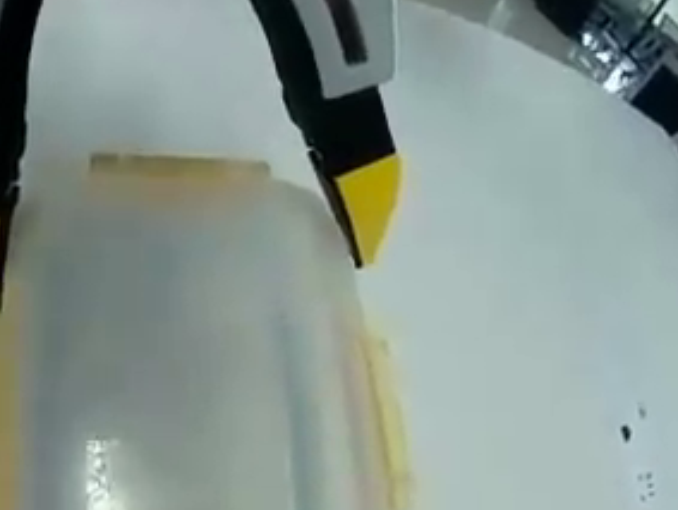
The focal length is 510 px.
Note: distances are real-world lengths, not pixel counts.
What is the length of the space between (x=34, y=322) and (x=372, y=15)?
16.4 cm

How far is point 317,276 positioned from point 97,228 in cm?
10.3

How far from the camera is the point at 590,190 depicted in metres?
0.462

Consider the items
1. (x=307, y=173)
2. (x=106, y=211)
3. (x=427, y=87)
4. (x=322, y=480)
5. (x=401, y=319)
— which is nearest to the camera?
(x=322, y=480)

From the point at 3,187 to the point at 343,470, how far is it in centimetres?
16.3

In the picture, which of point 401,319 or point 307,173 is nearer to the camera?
point 401,319

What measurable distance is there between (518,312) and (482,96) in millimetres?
246

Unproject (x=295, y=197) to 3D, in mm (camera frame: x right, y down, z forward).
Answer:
(-21, -30, 262)

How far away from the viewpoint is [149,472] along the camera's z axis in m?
0.156

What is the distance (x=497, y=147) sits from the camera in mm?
416

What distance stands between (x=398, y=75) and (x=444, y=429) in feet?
0.980

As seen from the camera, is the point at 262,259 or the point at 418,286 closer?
the point at 262,259

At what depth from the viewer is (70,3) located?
1.088 feet

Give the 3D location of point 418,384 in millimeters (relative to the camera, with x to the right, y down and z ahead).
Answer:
(41, 62, 245)

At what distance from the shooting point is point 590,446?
0.915ft

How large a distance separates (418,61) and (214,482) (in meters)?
0.414

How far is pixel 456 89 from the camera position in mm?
449

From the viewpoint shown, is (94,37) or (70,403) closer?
(70,403)

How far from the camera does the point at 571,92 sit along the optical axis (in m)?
0.621

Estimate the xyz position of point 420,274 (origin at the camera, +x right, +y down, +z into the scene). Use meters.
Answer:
(0.047, 0.010, 0.288)

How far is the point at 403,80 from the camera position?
1.365 feet

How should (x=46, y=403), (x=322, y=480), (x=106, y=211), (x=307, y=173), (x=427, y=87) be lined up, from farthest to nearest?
(x=427, y=87) > (x=307, y=173) > (x=106, y=211) > (x=322, y=480) > (x=46, y=403)

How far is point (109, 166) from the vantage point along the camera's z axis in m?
0.239
